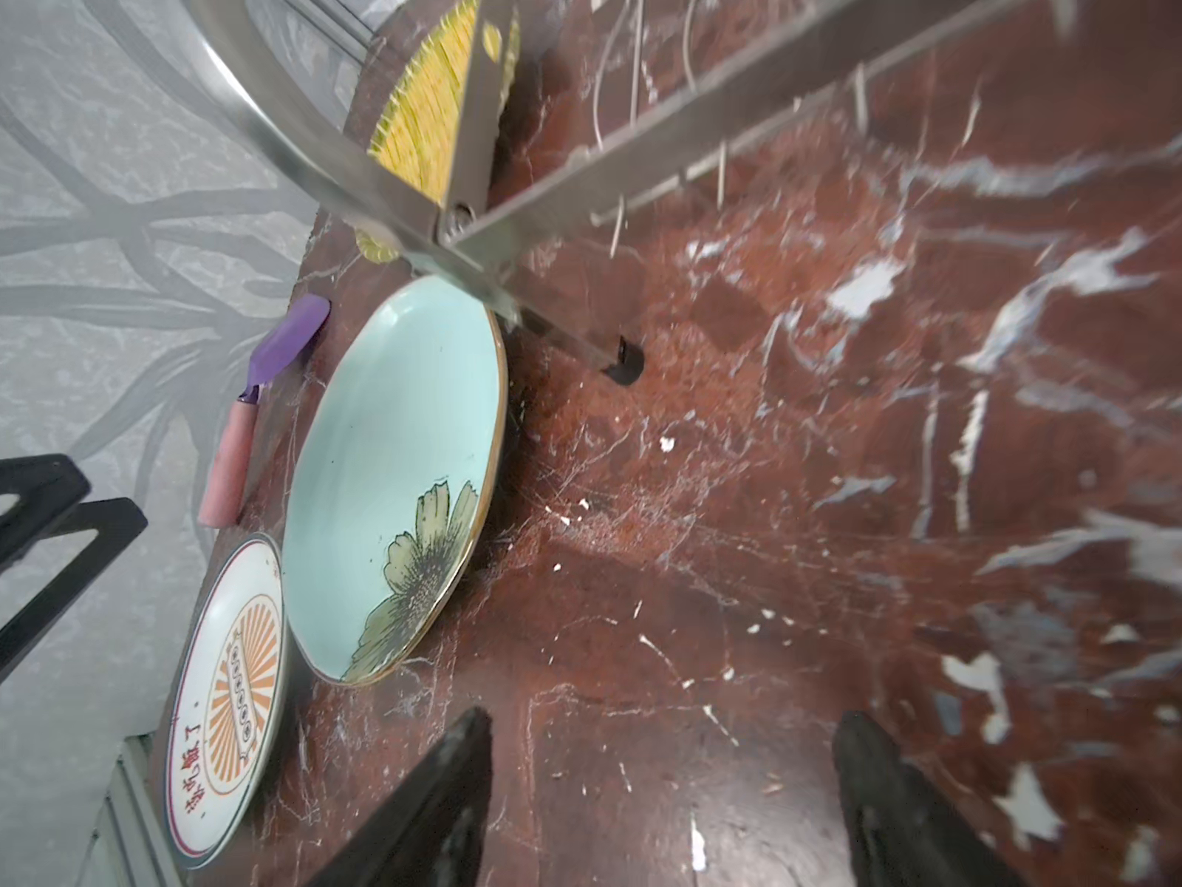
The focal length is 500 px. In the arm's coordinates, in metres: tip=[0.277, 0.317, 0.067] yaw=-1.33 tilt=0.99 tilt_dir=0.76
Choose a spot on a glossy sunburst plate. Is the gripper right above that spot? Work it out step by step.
Glossy sunburst plate: pixel (234, 663)
Where the gripper would land: (776, 702)
Gap right in the picture ≈ -0.399 m
Gap up in the picture ≈ 0.002 m
Picture right, in the arm's axes = (cos(yaw), sin(yaw)) = (cos(-1.33), sin(-1.33)) = (0.238, -0.971)
Picture up, in the arm's axes = (-sin(yaw), cos(yaw)) = (0.971, 0.238)
Move = gap right × picture right + gap up × picture up = -0.399 × (0.238, -0.971) + 0.002 × (0.971, 0.238) = (-0.093, 0.388) m
New position = tip + move = (0.277, 0.317) + (-0.093, 0.388) = (0.184, 0.705) m
Length of the move = √((-0.093)² + 0.388²) = 0.399 m
Lined up (within 0.02 m)? 0.399 ≥ 0.02, so no
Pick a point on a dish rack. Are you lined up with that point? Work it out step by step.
Dish rack: pixel (810, 63)
Where the gripper would land: (776, 702)
Gap right in the picture ≈ 0.051 m
Gap up in the picture ≈ 0.100 m
Picture right, in the arm's axes = (cos(yaw), sin(yaw)) = (cos(-1.33), sin(-1.33)) = (0.238, -0.971)
Picture up, in the arm's axes = (-sin(yaw), cos(yaw)) = (0.971, 0.238)
Move = gap right × picture right + gap up × picture up = 0.051 × (0.238, -0.971) + 0.100 × (0.971, 0.238) = (0.109, -0.026) m
New position = tip + move = (0.277, 0.317) + (0.109, -0.026) = (0.386, 0.291) m
Length of the move = √(0.109² + (-0.026)²) = 0.112 m
Lined up (within 0.02 m)? 0.112 ≥ 0.02, so no
